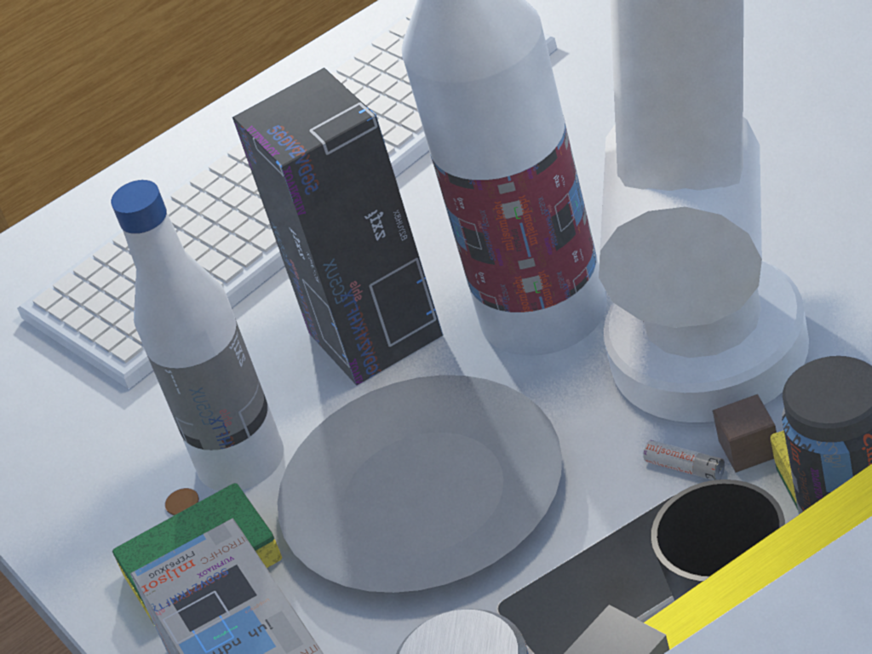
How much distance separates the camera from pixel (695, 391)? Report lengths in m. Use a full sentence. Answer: The distance from the camera to pixel (695, 391) is 1.50m.
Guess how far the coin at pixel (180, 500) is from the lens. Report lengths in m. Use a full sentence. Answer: Looking through the camera, the coin at pixel (180, 500) is about 1.58m away.
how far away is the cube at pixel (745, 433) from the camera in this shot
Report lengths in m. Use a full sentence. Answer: The range from the camera to the cube at pixel (745, 433) is 1.47m.
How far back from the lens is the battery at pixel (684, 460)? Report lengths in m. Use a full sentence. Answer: The estimated depth of the battery at pixel (684, 460) from the camera is 1.49m.
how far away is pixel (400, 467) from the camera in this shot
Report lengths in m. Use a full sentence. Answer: Pixel (400, 467) is at a depth of 1.55m.
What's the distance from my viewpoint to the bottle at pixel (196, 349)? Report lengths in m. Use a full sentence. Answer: Along the camera's viewing axis, the bottle at pixel (196, 349) is 1.49m out.
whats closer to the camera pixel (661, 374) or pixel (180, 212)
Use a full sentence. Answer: Looking at pixel (661, 374) and pixel (180, 212), what sits nearer the lens is pixel (661, 374).
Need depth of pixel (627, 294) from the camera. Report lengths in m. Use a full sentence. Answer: The distance between the lens and pixel (627, 294) is 1.46m.
